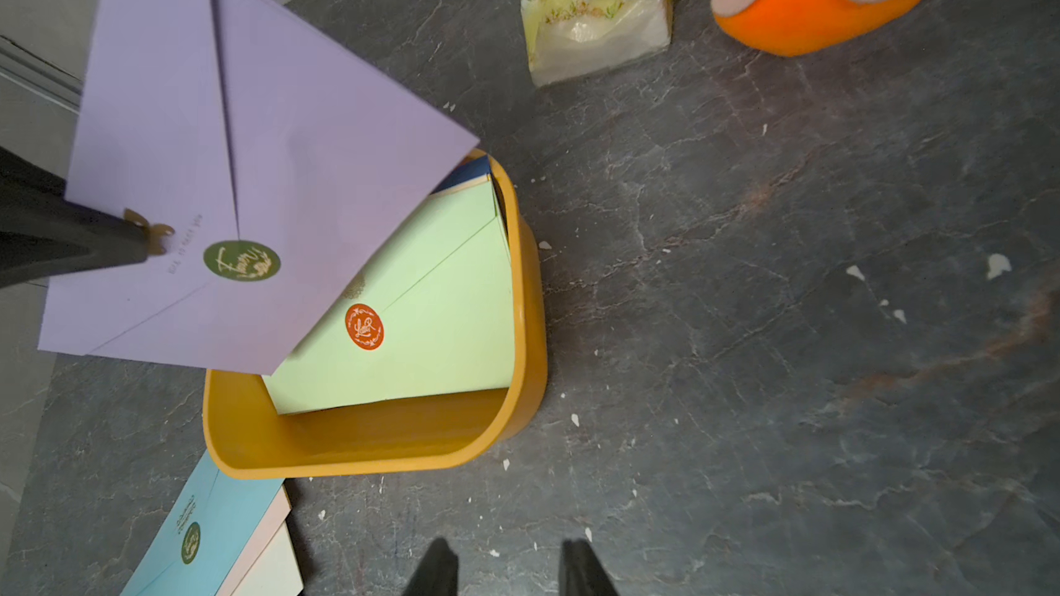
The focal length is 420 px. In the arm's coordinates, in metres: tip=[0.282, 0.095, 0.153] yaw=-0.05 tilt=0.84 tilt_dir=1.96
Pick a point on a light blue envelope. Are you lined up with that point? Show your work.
Light blue envelope: at (202, 536)
Going straight down, the gripper lands at: (630, 495)
Error right in the picture ~ -0.362 m
Error up in the picture ~ -0.050 m
Picture right, in the arm's axes = (cos(yaw), sin(yaw)) = (cos(-0.05), sin(-0.05)) = (0.999, -0.050)
Picture up, in the arm's axes = (-sin(yaw), cos(yaw)) = (0.050, 0.999)
Move = error right * picture right + error up * picture up = -0.362 * (0.999, -0.050) + (-0.050) * (0.050, 0.999) = (-0.364, -0.032) m
Target = tip + move = (0.282, 0.095) + (-0.364, -0.032) = (-0.082, 0.063) m
Distance to move = sqrt((-0.364)**2 + (-0.032)**2) = 0.365 m
Lined up (within 0.02 m)? 0.365 >= 0.02, so no
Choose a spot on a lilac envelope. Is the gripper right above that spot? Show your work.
Lilac envelope: at (247, 134)
Going straight down, the gripper lands at: (630, 495)
Error right in the picture ~ -0.089 m
Error up in the picture ~ 0.117 m
Picture right, in the arm's axes = (cos(yaw), sin(yaw)) = (cos(-0.05), sin(-0.05)) = (0.999, -0.050)
Picture up, in the arm's axes = (-sin(yaw), cos(yaw)) = (0.050, 0.999)
Move = error right * picture right + error up * picture up = -0.089 * (0.999, -0.050) + 0.117 * (0.050, 0.999) = (-0.083, 0.121) m
Target = tip + move = (0.282, 0.095) + (-0.083, 0.121) = (0.199, 0.216) m
Distance to move = sqrt((-0.083)**2 + 0.121**2) = 0.147 m
Lined up (within 0.02 m)? 0.147 >= 0.02, so no
